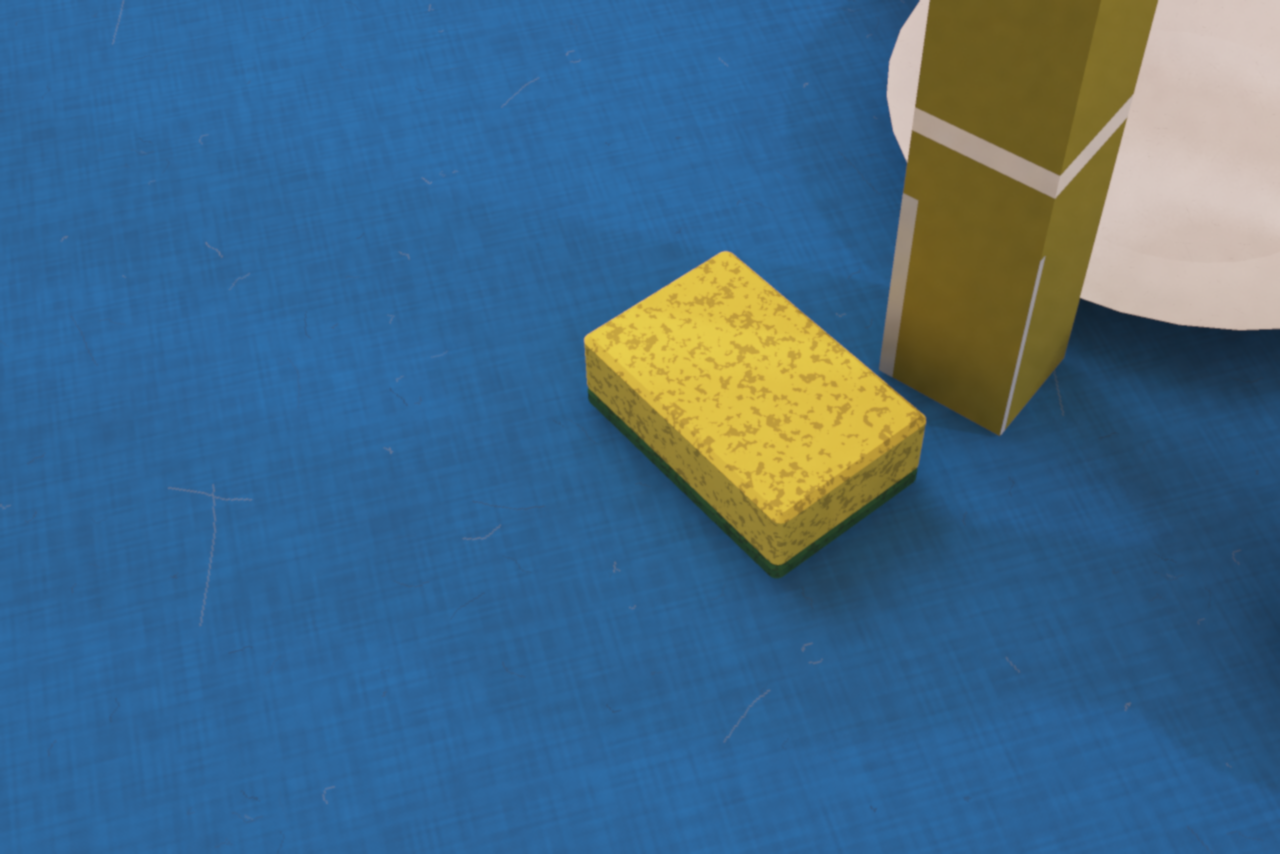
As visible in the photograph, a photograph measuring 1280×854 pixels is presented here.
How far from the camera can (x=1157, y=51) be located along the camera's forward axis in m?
0.631

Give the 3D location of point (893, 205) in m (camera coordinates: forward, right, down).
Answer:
(0.591, 0.085, -0.075)

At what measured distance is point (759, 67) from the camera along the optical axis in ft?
2.087

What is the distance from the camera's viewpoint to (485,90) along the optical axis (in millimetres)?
631

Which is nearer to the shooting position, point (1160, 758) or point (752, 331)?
point (1160, 758)

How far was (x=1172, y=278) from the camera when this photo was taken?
0.556 m

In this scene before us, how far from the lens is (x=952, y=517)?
51.2cm

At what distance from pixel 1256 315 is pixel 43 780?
374 mm

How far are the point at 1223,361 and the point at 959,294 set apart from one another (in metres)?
0.104

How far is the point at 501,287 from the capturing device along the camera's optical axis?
57.2cm

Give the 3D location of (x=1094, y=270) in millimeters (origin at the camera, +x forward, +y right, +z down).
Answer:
(553, 143, -49)

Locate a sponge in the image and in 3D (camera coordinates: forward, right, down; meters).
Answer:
(753, 411), at (0.499, 0.032, -0.004)

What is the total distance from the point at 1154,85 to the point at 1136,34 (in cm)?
19.2

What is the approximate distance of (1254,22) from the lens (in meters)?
0.634

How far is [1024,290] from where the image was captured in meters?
0.481

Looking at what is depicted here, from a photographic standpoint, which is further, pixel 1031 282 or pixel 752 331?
pixel 752 331

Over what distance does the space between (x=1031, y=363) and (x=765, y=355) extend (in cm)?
7.9

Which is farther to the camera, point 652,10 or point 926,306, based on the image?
point 652,10
